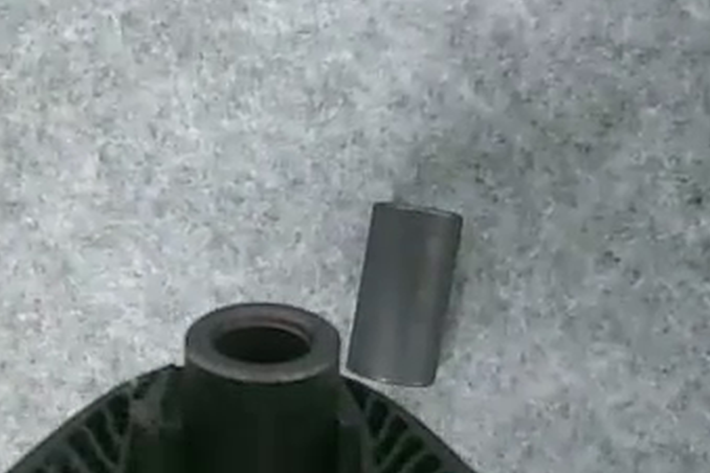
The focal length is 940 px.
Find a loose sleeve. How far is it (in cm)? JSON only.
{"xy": [409, 291], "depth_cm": 18.0}
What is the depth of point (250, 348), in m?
0.132
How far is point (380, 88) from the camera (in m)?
0.198
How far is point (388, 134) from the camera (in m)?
0.198
